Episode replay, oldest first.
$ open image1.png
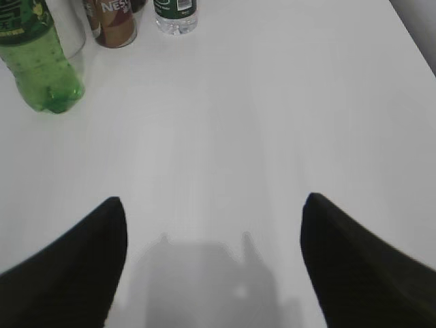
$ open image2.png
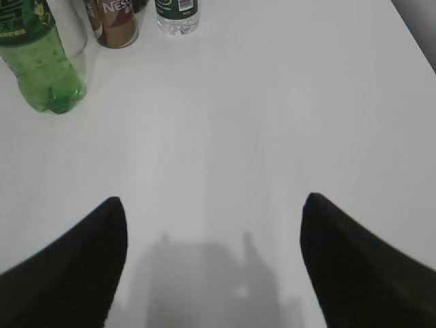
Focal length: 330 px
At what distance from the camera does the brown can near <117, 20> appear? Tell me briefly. It's 39.2cm away.
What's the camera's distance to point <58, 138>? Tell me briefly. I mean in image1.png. Close to 34.0cm.
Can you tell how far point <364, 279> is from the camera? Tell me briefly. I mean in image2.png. Roughly 7.7cm.
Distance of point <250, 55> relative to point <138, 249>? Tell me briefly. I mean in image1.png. roughly 26.6cm
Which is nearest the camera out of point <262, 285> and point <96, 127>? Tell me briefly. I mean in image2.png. Point <262, 285> is nearer the lens.
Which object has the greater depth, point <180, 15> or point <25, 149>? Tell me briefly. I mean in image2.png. Point <180, 15>, by depth.
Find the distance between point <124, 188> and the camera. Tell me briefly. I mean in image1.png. Somewhere near 31.1cm.
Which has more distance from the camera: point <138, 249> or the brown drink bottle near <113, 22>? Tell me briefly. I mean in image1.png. The brown drink bottle near <113, 22> is further away.
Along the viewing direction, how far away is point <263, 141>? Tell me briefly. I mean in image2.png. Approximately 34.4cm.
